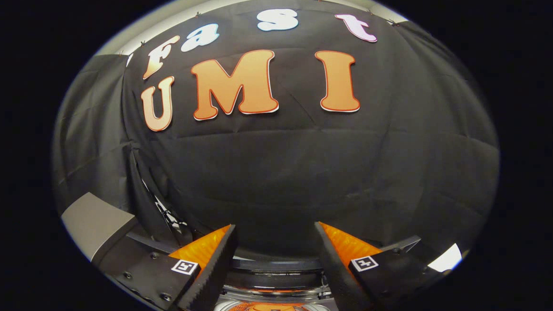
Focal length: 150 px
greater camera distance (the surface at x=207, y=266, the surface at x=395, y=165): the surface at x=395, y=165
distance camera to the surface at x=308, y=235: 77.2 cm
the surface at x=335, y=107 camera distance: 54.5 cm
